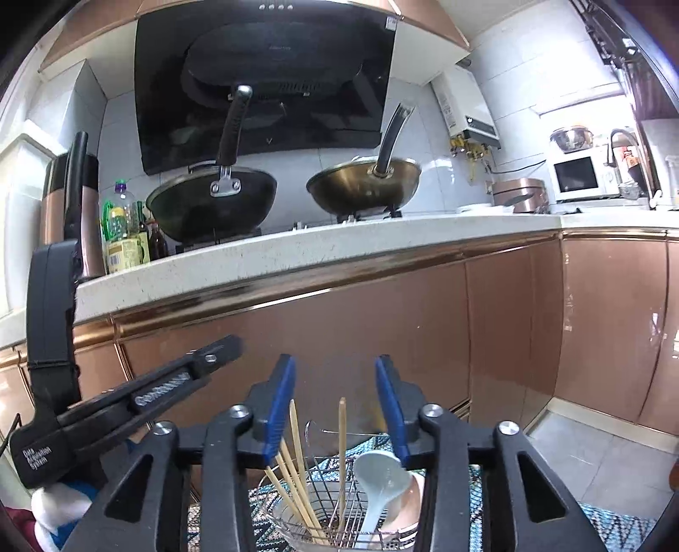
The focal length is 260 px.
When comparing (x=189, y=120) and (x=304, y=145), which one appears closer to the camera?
(x=189, y=120)

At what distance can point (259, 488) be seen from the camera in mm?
300

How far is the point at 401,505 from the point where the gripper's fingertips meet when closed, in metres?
0.138

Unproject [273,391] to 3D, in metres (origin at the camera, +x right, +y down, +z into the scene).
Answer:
(-0.024, 0.037, 0.094)

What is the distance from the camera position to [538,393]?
0.660 meters

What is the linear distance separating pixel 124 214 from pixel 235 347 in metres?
0.586

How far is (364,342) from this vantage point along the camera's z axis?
37.2 cm

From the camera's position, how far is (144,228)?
592 mm

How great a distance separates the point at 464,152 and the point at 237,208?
1.261 metres

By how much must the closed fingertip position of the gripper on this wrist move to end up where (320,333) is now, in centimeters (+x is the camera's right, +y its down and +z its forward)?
(-2.2, 1.4, 21.7)

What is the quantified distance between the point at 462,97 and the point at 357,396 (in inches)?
59.30

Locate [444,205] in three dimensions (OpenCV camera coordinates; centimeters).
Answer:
(53.0, -43.8, 113.5)

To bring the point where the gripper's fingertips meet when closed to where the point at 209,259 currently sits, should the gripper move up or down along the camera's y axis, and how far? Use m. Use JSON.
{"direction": "up", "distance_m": 0.079}

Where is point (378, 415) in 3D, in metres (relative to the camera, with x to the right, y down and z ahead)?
(0.071, 0.198, 0.396)

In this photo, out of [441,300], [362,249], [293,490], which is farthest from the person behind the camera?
[441,300]

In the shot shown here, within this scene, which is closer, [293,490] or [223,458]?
[223,458]

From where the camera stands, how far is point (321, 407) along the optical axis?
1.169ft

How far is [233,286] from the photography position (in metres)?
0.299

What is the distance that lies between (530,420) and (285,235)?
0.995 metres

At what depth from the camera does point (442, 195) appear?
1.128m

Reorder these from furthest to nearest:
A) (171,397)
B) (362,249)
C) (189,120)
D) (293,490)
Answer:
(189,120)
(362,249)
(293,490)
(171,397)

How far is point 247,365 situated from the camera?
1.027 ft

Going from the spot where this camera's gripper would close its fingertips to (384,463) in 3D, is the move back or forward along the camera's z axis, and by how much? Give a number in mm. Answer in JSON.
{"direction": "forward", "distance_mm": 40}

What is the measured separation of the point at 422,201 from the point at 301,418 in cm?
105.6

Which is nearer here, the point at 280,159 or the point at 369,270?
the point at 369,270

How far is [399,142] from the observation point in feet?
3.363

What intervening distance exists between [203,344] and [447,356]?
1.326 ft
